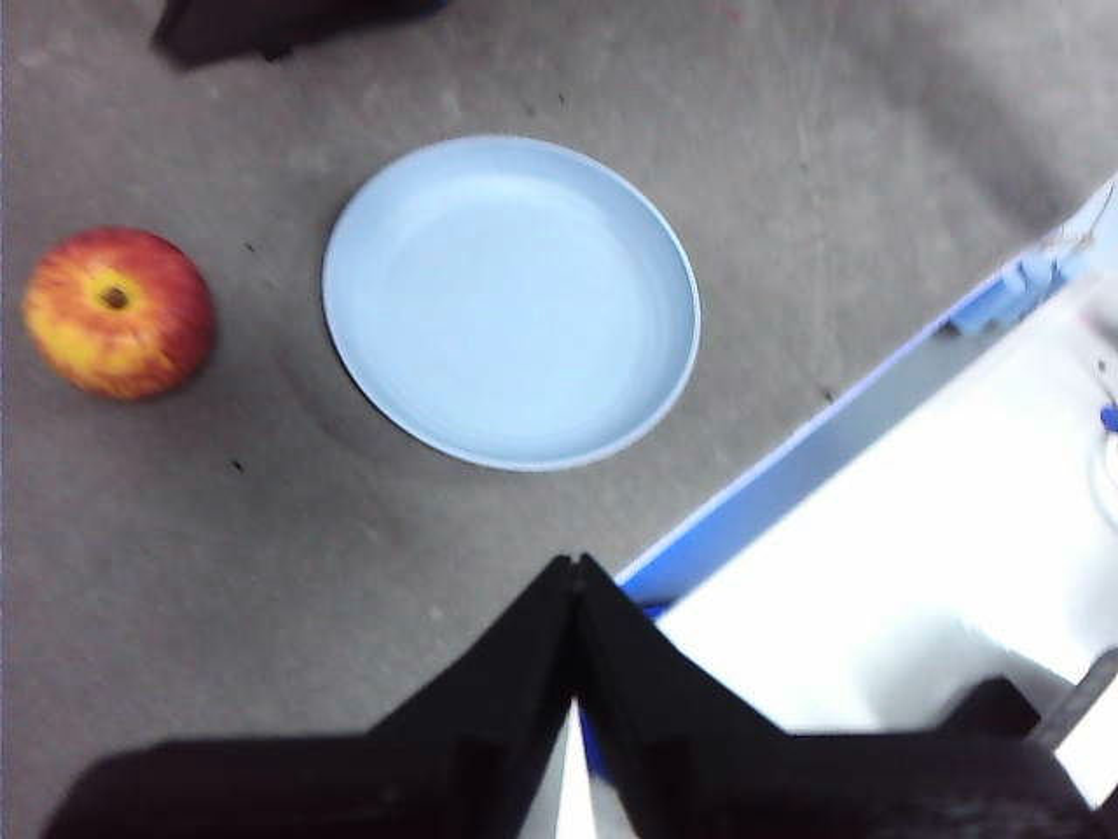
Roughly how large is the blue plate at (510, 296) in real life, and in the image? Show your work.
Actual span ≈ 19.8 cm
Opposite edges: (325, 303), (697, 303)
Span in the image = 697 - 325 = 372 px
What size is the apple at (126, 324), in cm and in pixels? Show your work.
Actual span ≈ 7.8 cm
Opposite edges: (78, 235), (163, 391)
Span in the image = sqrt((163 - 78)^2 + (391 - 235)^2) = 178 px
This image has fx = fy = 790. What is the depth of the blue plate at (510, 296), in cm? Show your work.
Distance from the camera = focal length * actual span / span in the image = 790 * 19.8 / 372 = 42.0 cm
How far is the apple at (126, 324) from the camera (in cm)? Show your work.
Distance from the camera = focal length * actual span / span in the image = 790 * 7.8 / 178 = 34.6 cm
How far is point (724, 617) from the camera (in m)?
0.396
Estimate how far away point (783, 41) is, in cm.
56.1
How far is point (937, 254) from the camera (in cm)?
51.4
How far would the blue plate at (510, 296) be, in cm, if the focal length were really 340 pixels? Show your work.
Distance from the camera = focal length * actual span / span in the image = 340 * 19.8 / 372 = 18.1 cm
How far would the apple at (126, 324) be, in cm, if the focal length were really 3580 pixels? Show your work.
Distance from the camera = focal length * actual span / span in the image = 3580 * 7.8 / 178 = 156.9 cm
